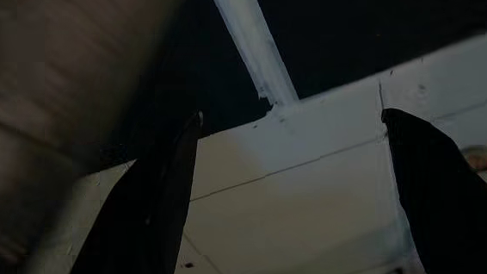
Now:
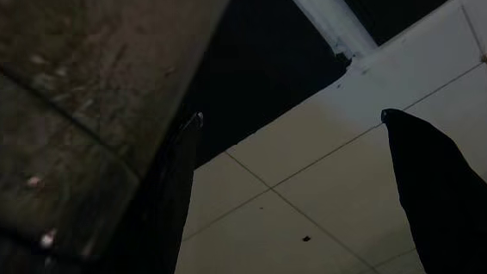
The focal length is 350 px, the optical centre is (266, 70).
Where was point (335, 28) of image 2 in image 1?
[265, 73]
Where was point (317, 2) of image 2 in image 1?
[253, 45]
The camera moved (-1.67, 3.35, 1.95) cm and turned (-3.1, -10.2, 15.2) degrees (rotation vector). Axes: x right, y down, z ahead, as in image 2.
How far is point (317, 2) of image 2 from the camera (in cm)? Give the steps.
In image 1: (253, 45)
Lens distortion: small
Without the rotation = (253, 45) rotated by (3.1, 10.2, -15.2) degrees = (306, 22)
Shift in y = 22 - 2 = 20 px
Pixels from centre = 22 - 70 = -48 px
Depth = (focal length * move down - pixels from centre * move ahead) / shift = (350 * 3.35 - (-48) * 1.95) / 20 = (1172.5 - (-93.6)) / 20 = 1266.1 / 20 = 63.3 cm
